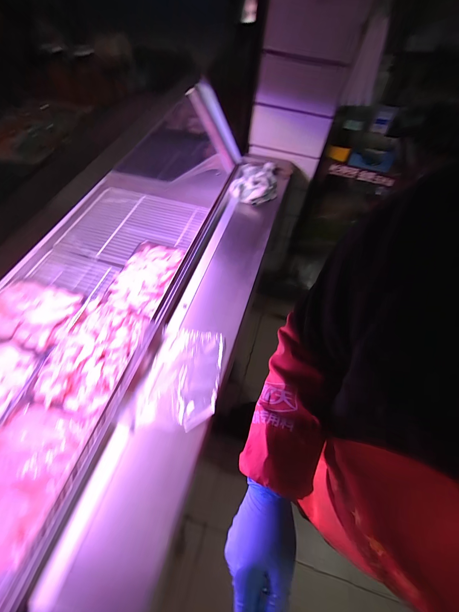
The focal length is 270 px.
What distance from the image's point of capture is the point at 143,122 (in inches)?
55.20

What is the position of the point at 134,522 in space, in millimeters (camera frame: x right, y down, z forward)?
(-185, 419, 535)

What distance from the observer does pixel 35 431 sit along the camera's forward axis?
77.0 centimetres

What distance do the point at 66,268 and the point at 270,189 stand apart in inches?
35.06

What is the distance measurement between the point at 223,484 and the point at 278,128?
1.488 meters

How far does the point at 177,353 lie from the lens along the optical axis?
2.185 ft

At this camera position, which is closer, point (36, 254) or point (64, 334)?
point (64, 334)

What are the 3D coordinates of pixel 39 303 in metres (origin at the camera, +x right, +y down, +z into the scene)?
(-0.641, -0.010, 0.899)

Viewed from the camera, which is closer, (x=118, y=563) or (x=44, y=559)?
(x=44, y=559)

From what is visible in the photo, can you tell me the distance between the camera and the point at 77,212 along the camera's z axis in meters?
1.195

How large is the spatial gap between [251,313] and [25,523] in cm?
116.4

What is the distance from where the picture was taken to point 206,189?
54.65 inches

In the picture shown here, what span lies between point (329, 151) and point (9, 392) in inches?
55.23

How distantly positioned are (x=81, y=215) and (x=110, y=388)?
0.826 m

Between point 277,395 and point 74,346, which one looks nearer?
point 277,395

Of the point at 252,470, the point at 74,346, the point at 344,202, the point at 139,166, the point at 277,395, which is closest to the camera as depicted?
the point at 252,470

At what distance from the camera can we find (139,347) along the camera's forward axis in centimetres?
64.3

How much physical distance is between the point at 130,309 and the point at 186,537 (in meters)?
0.948

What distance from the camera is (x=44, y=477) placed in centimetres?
70.2

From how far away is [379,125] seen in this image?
1198 millimetres

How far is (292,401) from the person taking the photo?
1.170 ft

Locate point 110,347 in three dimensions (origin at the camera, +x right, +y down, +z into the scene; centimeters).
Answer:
(-38.5, 13.0, 86.6)

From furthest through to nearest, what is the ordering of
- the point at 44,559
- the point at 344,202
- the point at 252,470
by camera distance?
the point at 344,202
the point at 44,559
the point at 252,470
